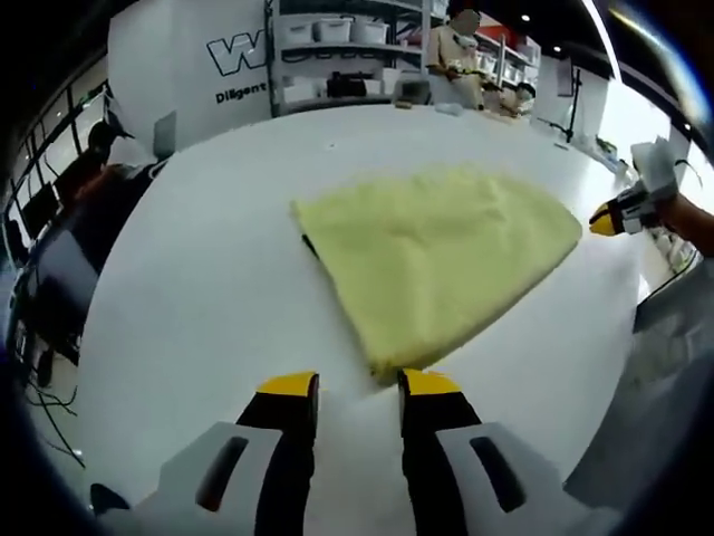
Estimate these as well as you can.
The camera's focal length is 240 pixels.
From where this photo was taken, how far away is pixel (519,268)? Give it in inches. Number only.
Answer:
7.9
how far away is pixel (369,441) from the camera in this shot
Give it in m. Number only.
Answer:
0.110
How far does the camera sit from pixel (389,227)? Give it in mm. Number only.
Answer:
226
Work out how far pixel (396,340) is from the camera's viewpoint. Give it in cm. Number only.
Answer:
14.3
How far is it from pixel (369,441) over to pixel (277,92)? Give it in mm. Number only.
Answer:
2115
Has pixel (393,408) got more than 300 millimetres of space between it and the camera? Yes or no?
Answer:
no
